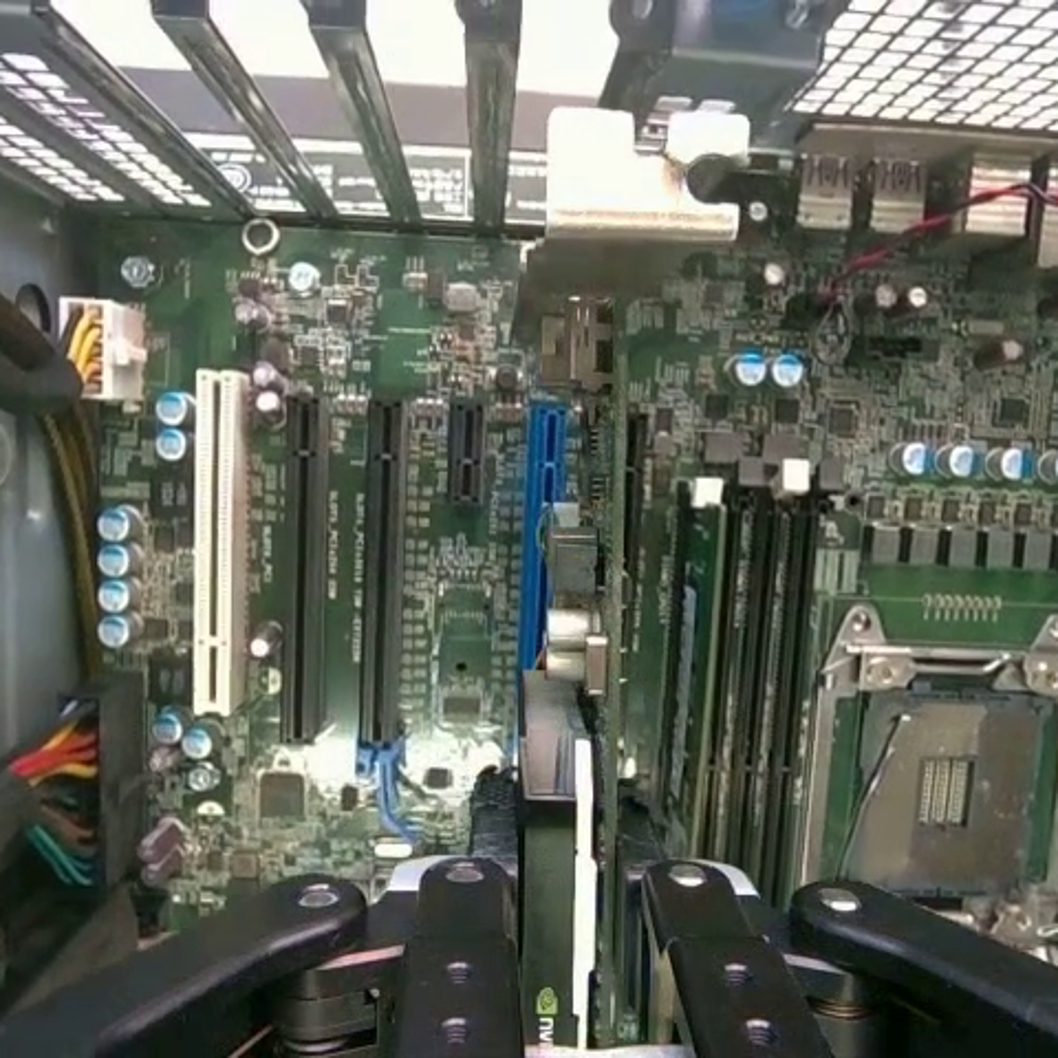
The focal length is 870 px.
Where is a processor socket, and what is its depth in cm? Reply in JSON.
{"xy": [946, 763], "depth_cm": 24.0}
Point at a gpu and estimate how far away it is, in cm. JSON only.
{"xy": [560, 763], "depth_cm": 13.5}
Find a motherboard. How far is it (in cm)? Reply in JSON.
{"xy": [430, 331], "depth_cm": 22.3}
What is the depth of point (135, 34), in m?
0.120
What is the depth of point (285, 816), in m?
0.235
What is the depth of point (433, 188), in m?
0.190
